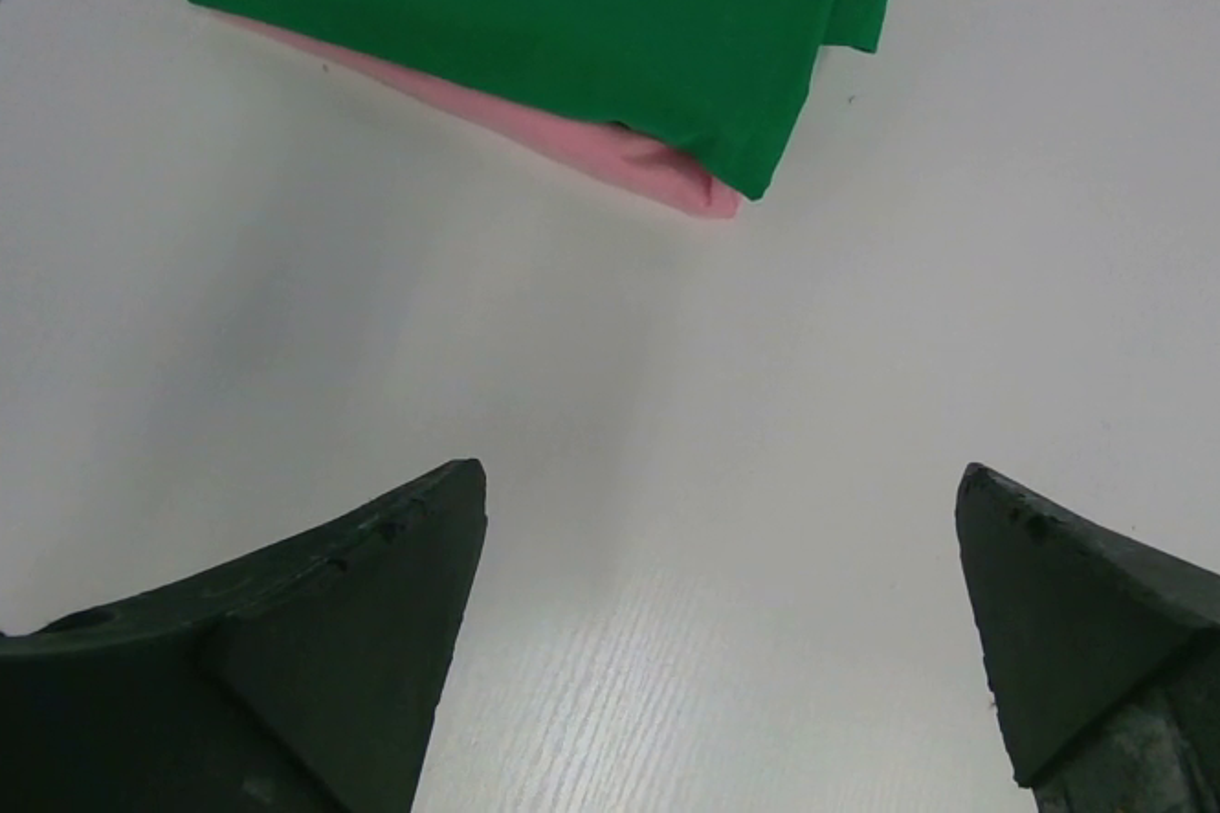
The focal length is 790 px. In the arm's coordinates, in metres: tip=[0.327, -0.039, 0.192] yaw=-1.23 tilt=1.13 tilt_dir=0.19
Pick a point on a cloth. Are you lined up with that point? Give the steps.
Cloth: at (604, 151)
Spot straight below the gripper: (582, 526)
Offset right in the picture ≈ 0.000 m
Offset up in the picture ≈ 0.156 m
Picture right, in the arm's axes = (cos(yaw), sin(yaw)) = (cos(-1.23), sin(-1.23)) = (0.334, -0.942)
Picture up, in the arm's axes = (-sin(yaw), cos(yaw)) = (0.942, 0.334)
Move = offset right × picture right + offset up × picture up = 0.000 × (0.334, -0.942) + 0.156 × (0.942, 0.334) = (0.147, 0.052) m
Target = tip + move = (0.327, -0.039) + (0.147, 0.052) = (0.474, 0.013) m
Length of the move = √(0.147² + 0.052²) = 0.156 m
Lined up (within 0.02 m)? 0.156 ≥ 0.02, so no
